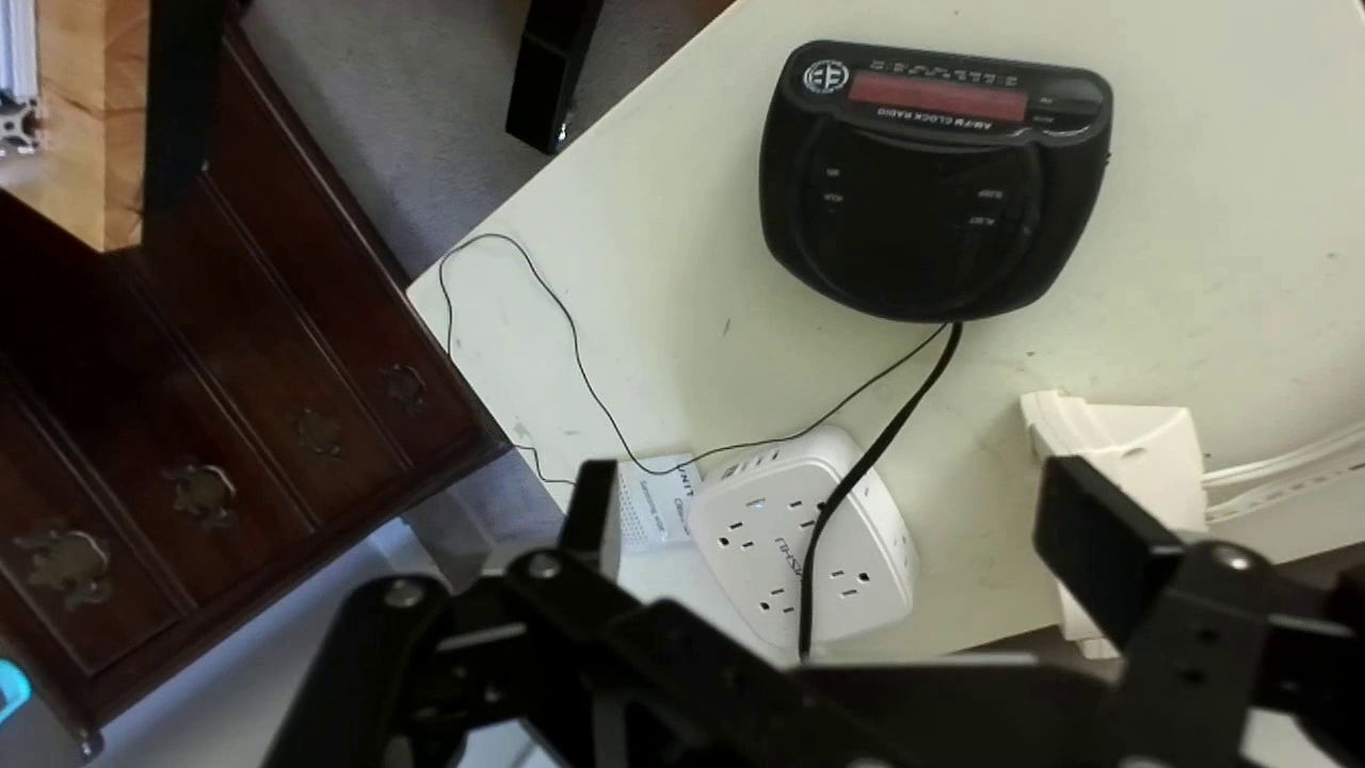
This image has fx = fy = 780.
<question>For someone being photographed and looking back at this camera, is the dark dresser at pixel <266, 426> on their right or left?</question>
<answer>right</answer>
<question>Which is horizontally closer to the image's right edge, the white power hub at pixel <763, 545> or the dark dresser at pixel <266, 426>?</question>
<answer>the white power hub</answer>
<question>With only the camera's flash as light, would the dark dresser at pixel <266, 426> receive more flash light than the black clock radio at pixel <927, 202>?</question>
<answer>no</answer>
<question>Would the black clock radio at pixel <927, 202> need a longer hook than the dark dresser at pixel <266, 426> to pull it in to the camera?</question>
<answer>no</answer>
